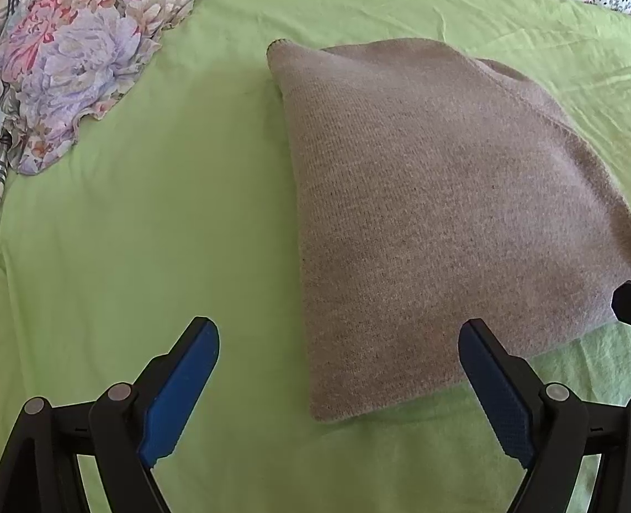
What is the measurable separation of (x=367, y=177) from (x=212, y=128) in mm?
179

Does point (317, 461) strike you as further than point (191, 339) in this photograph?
Yes

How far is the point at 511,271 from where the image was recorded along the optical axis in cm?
15.5

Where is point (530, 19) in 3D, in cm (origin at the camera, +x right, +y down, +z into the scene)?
(30.9, -34.1, 32.9)

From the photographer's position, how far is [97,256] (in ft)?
0.741

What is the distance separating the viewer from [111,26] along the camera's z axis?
328 mm

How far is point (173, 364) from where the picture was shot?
8.7 centimetres

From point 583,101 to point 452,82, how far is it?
0.682 feet

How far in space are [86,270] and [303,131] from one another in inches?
7.60

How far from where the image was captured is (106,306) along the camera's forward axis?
0.204 metres

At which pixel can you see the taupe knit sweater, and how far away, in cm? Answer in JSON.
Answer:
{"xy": [434, 211], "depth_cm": 16.7}

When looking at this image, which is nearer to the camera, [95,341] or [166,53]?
[95,341]

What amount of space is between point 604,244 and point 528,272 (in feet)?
0.223

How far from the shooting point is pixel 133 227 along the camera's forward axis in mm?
238

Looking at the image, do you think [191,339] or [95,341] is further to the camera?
[95,341]

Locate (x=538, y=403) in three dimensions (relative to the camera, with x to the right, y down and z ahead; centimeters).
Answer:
(5.3, 3.7, 6.4)

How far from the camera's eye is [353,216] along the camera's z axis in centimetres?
17.0

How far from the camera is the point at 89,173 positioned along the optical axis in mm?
276
